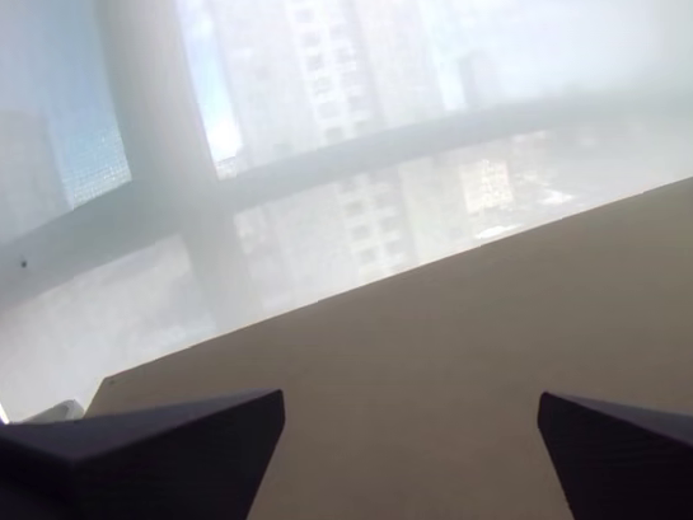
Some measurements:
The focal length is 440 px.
What distance is pixel (243, 483) from the camera at? [cm] Digits only.
8.4
Estimate the distance from the camera to pixel (205, 496). [cm] Digits only.
7.0
Quick one: depth of pixel (646, 261)? [cm] Digits only.
37.0
